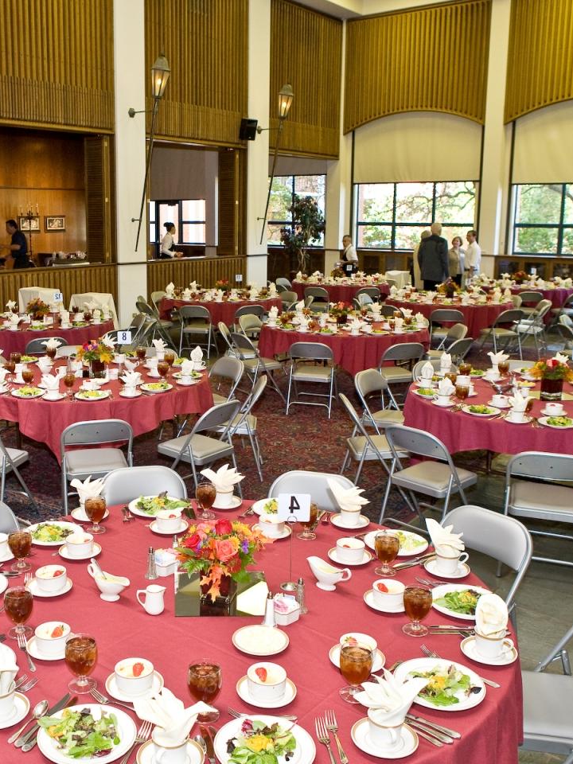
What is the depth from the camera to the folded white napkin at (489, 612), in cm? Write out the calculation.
Opposite edges: (491, 592), (491, 639)
Physical size across the view ≈ 14.4 cm
Apparent size = 639 - 592 = 47 px
Focal length ≈ 790 px
Depth = focal length · physical size / apparent size = 790 · 14.4 / 47 = 242.0 cm
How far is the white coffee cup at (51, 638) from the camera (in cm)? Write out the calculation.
Opposite edges: (32, 637), (69, 637)
Physical size across the view ≈ 11.6 cm
Apparent size = 69 - 32 = 37 px
Depth = focal length · physical size / apparent size = 790 · 11.6 / 37 = 247.7 cm
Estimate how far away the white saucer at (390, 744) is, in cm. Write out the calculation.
Opposite edges: (350, 734), (419, 744)
Physical size across the view ≈ 17.9 cm
Apparent size = √((419 - 350)² + (744 - 734)²) = 70 px
Depth = focal length · physical size / apparent size = 790 · 17.9 / 70 = 202.0 cm
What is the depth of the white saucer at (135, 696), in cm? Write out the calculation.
Opposite edges: (104, 688), (165, 685)
Physical size across the view ≈ 17.2 cm
Apparent size = √((165 - 104)² + (688 - 685)²) = 61 px
Depth = focal length · physical size / apparent size = 790 · 17.2 / 61 = 222.8 cm
